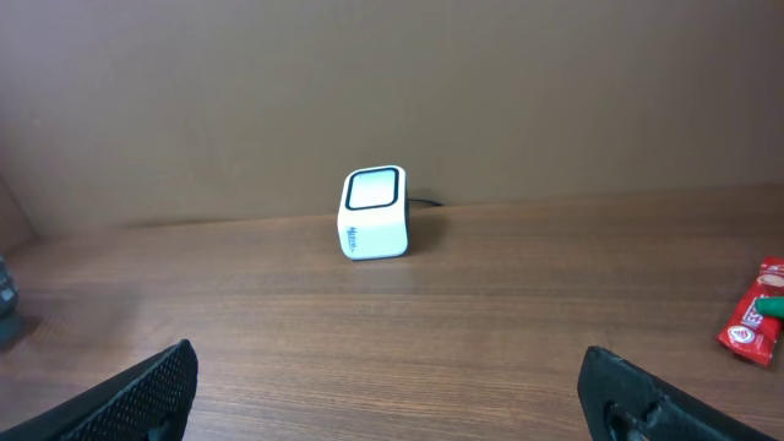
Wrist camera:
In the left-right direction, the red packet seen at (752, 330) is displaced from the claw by 28 cm right.
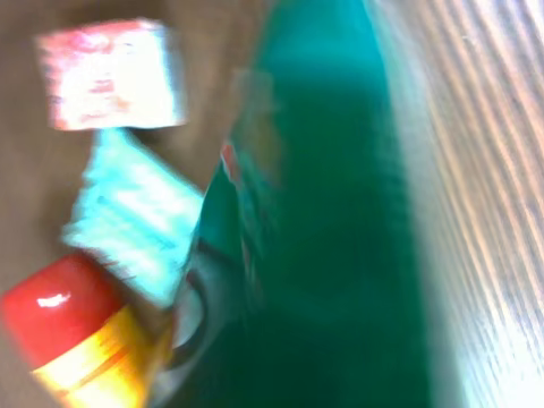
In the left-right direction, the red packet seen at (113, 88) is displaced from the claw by 9 cm left.
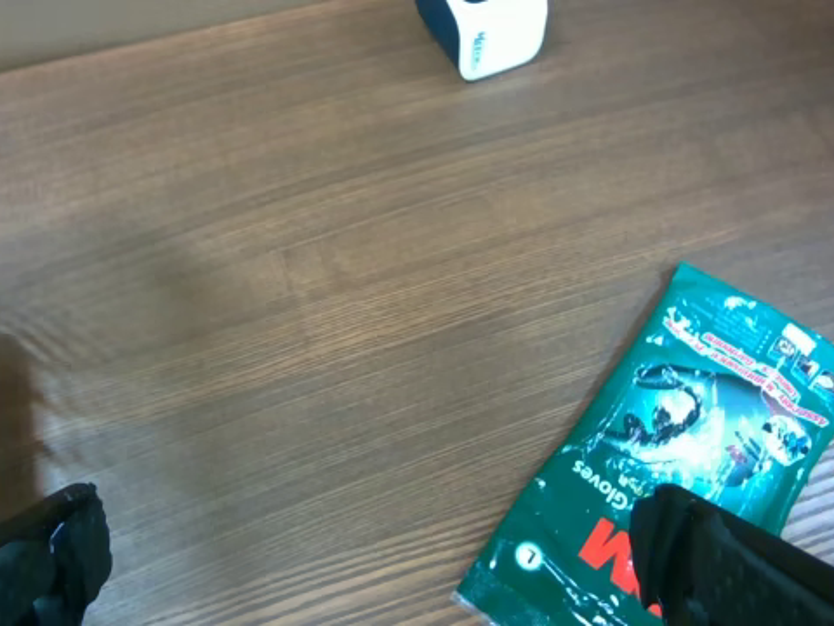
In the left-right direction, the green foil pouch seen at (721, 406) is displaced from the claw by 23 cm right.
